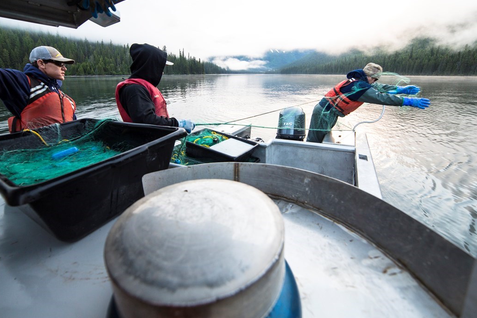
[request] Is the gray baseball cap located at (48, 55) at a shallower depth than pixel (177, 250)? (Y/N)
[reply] N
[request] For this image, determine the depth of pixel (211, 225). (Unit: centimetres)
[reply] It's about 62.5 cm away.
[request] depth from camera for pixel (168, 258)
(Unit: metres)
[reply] About 0.583 m.
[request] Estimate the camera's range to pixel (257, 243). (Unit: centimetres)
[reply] It's about 61.4 cm away.
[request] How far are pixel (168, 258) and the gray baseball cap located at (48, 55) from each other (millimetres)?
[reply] Somewhere around 1814 mm.
